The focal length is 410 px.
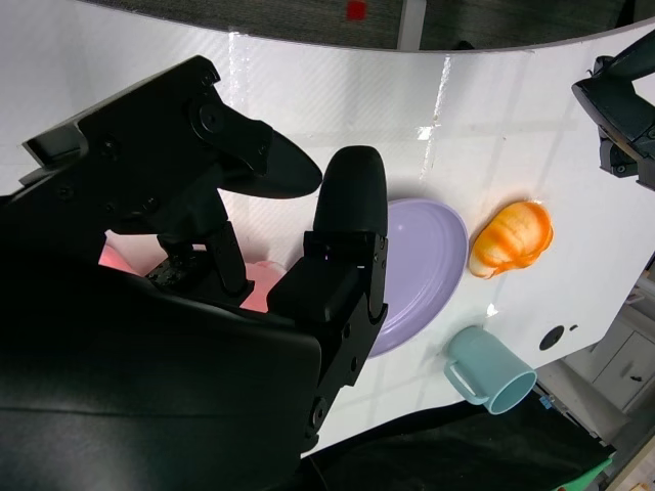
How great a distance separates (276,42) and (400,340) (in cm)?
32.9

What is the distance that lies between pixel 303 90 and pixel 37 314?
0.270m

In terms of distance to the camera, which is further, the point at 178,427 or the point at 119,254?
the point at 119,254

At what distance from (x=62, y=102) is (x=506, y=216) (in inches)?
15.91

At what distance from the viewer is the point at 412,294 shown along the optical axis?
1.488 ft

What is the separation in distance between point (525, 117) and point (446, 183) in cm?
10.6

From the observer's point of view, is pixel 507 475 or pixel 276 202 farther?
pixel 507 475

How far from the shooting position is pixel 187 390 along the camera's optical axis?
62 millimetres

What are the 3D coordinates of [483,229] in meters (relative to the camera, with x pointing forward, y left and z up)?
(0.462, -0.176, 0.021)

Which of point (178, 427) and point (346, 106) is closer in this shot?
point (178, 427)

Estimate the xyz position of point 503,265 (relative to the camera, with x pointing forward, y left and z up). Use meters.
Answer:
(0.454, -0.195, -0.019)

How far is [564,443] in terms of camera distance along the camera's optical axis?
984 mm

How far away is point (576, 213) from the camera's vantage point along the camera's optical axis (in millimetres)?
537

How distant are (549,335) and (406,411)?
293 millimetres

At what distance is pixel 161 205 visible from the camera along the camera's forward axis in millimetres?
77

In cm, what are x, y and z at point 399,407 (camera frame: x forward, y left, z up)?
(60.2, -10.4, -23.8)

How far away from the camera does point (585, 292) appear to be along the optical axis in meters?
0.677

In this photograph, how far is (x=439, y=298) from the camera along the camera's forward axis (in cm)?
45.9

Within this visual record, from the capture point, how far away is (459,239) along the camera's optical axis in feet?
1.387

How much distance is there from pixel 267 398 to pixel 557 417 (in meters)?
1.206

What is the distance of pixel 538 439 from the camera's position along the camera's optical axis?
3.201 feet

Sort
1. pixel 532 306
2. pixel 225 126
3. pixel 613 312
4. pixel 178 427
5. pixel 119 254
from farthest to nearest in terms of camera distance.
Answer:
pixel 613 312
pixel 532 306
pixel 119 254
pixel 225 126
pixel 178 427

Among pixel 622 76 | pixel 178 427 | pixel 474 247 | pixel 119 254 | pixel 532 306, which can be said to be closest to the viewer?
pixel 178 427
